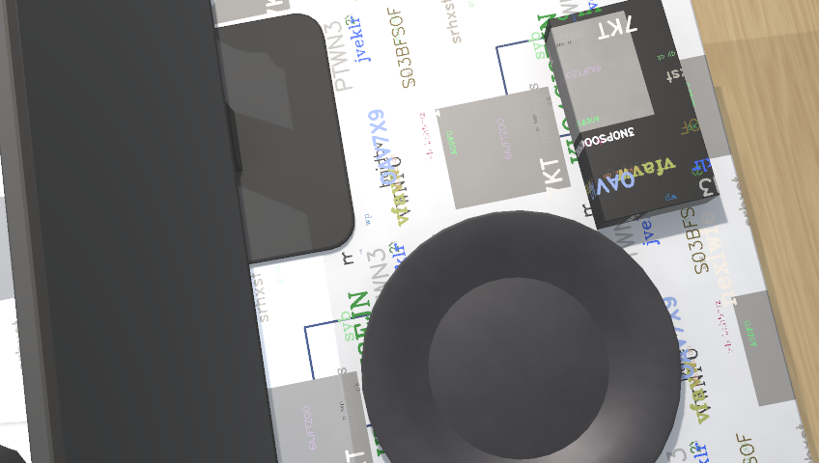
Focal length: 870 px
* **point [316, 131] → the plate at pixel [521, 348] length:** 26 centimetres
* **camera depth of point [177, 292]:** 47 centimetres
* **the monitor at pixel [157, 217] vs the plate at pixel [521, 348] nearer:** the monitor
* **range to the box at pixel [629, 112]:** 73 centimetres
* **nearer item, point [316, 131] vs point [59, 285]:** point [59, 285]
